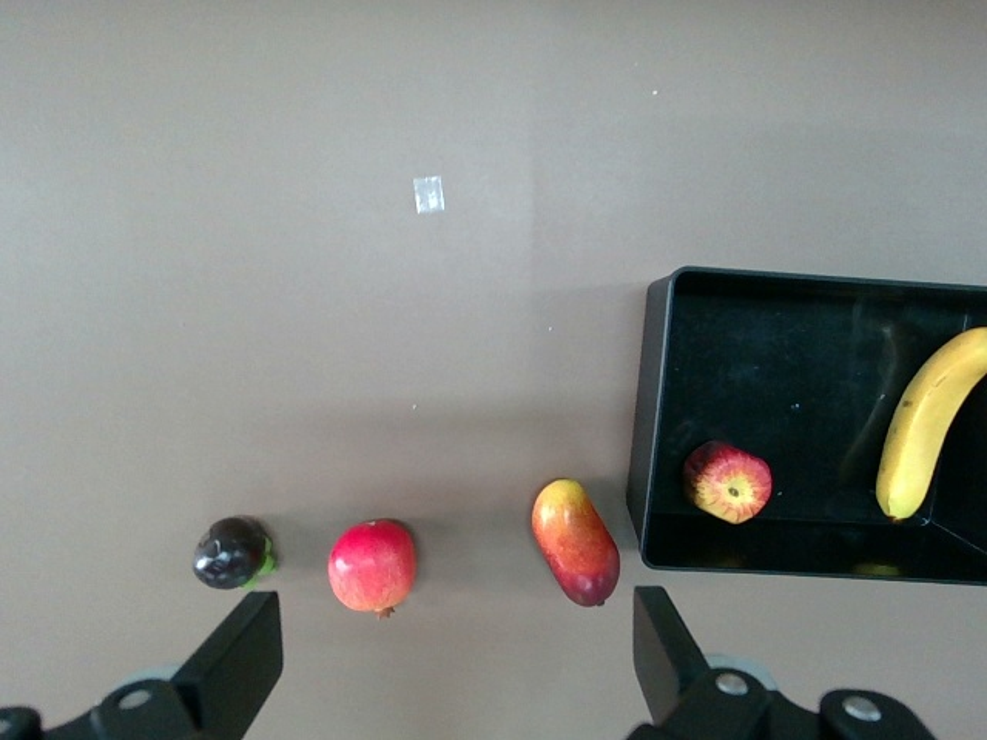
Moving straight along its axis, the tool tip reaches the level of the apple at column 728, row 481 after 34.1 cm.
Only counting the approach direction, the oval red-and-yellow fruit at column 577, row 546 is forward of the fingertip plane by 35.4 cm.
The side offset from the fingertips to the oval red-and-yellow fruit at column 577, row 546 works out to 8.0 cm right.
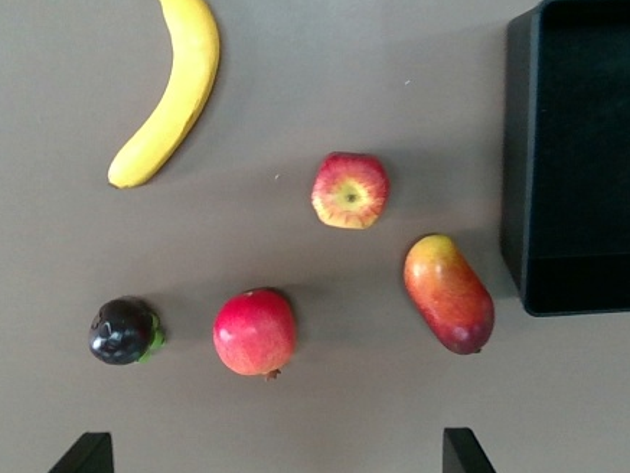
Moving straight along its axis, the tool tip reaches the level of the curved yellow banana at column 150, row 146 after 32.3 cm.
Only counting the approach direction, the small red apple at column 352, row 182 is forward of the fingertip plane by 30.2 cm.
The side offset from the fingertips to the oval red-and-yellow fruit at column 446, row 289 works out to 12.4 cm right.
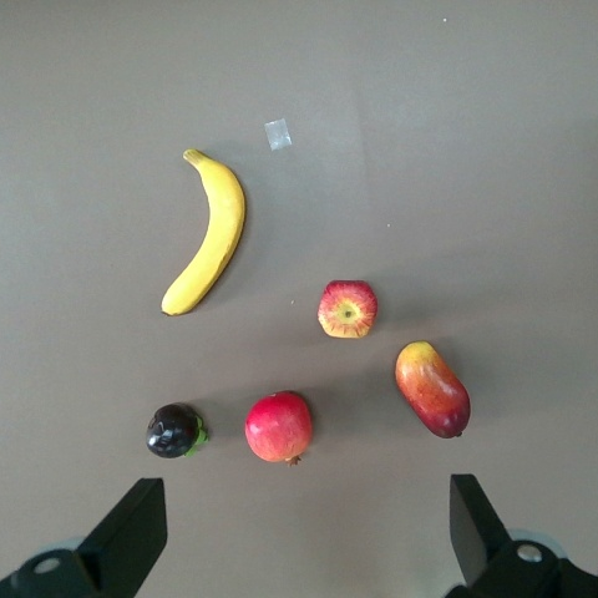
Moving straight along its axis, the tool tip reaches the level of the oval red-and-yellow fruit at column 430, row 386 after 37.3 cm.
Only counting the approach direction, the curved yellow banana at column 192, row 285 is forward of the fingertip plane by 38.2 cm.
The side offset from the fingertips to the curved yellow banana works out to 15.7 cm left.
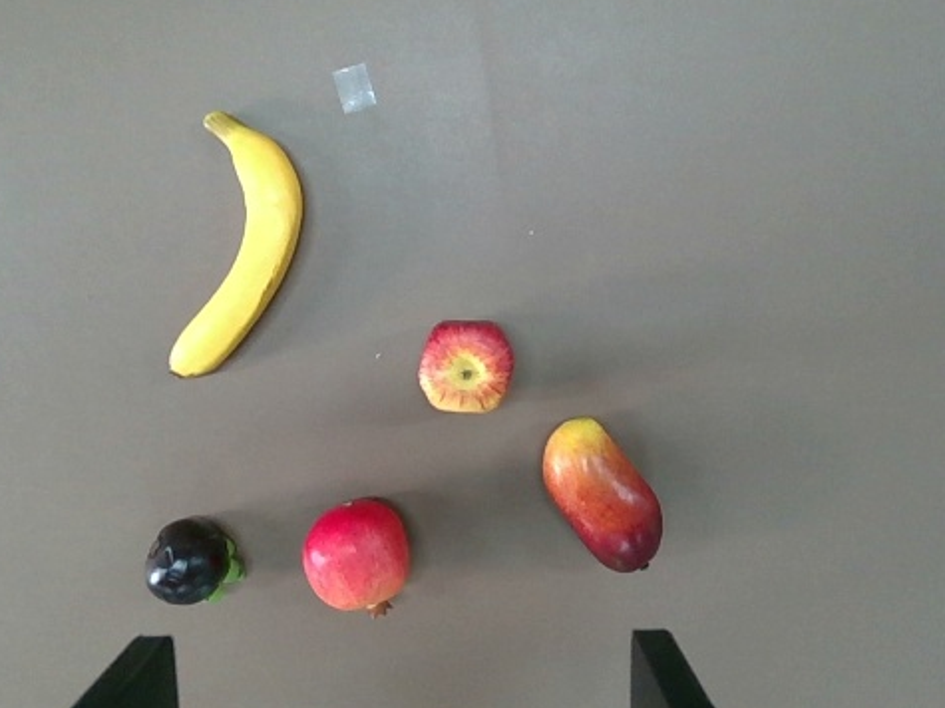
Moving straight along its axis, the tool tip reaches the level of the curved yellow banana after 38.1 cm.
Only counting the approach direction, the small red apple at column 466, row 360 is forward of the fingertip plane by 35.5 cm.
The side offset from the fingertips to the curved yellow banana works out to 15.4 cm left.
